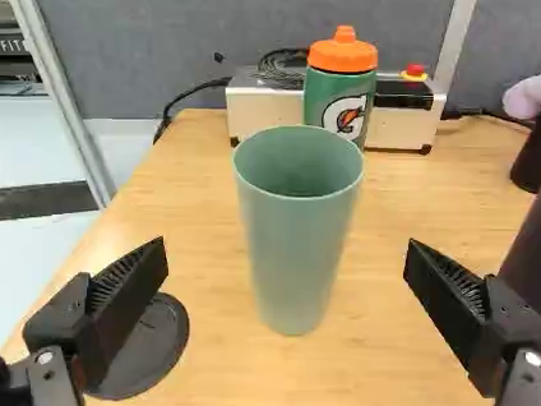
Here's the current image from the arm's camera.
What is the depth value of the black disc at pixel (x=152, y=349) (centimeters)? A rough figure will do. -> Close to 26 centimeters.
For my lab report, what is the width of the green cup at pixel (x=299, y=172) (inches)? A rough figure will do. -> Around 3 inches, I'd say.
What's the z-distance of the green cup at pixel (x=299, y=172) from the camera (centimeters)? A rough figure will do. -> The depth is 26 centimeters.
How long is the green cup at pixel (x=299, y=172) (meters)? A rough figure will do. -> Around 0.17 meters long.
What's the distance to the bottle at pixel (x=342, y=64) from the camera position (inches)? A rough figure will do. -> Depth: 11 inches.
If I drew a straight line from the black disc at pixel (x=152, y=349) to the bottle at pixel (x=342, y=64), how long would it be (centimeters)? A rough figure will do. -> roughly 31 centimeters
